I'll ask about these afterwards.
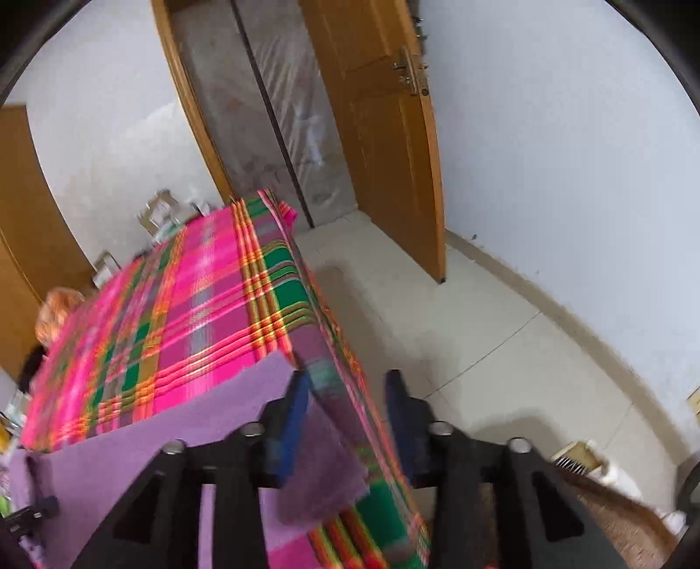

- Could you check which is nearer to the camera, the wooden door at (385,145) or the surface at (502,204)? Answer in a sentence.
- Looking at the wooden door at (385,145) and the surface at (502,204), the camera sits closer to the surface at (502,204).
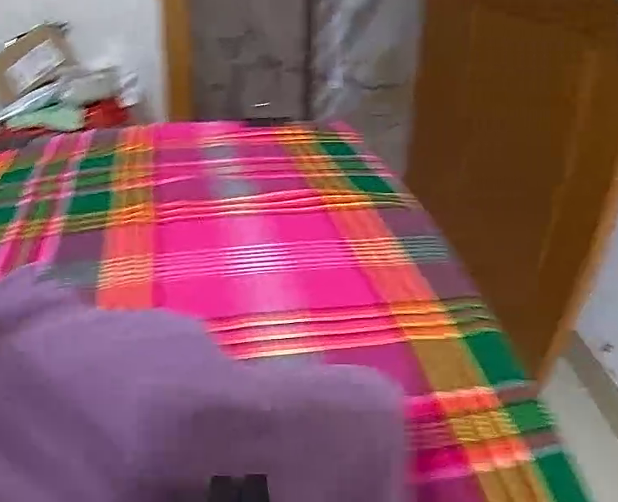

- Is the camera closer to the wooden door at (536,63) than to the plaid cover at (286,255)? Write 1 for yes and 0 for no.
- 0
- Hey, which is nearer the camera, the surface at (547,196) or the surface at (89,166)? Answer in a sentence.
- Looking at the surface at (547,196) and the surface at (89,166), the camera sits closer to the surface at (89,166).
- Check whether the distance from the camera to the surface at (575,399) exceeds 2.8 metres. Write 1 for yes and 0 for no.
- 0
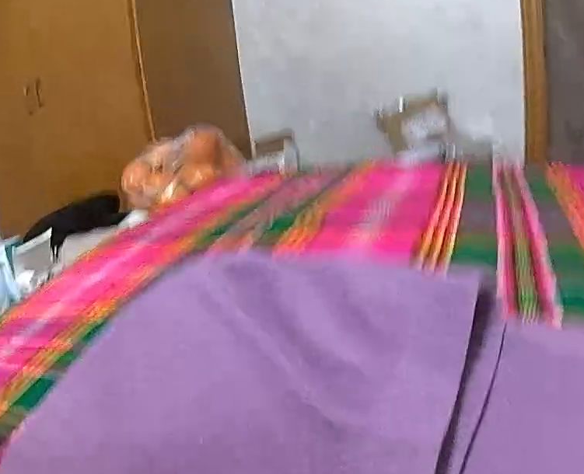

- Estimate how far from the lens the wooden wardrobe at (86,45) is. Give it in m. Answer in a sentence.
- The z-distance from the camera to the wooden wardrobe at (86,45) is 1.168 metres.
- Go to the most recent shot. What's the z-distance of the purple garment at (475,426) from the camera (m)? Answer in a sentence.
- The purple garment at (475,426) has a depth from the camera of 0.167 metres.
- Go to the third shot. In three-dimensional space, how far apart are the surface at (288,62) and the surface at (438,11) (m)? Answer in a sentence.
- The Euclidean distance from the surface at (288,62) to the surface at (438,11) measures 0.521 metres.
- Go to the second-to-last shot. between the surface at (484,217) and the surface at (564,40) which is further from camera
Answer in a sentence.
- Between the surface at (484,217) and the surface at (564,40), the one lying at greater depth is the surface at (484,217).
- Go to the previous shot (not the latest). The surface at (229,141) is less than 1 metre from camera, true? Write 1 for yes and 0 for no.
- 1
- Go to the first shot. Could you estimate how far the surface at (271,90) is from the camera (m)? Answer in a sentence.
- The z-distance from the camera to the surface at (271,90) is 1.241 metres.
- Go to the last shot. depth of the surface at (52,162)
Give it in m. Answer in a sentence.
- From the lens, the surface at (52,162) is about 1.340 metres away.
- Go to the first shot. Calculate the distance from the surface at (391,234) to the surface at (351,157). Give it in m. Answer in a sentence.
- The vector from the surface at (391,234) to the surface at (351,157) has a length of 0.573 metres.
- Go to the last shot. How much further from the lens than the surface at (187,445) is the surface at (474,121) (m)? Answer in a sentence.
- The range offset of the surface at (474,121) beyond the surface at (187,445) is 1.243 metres.
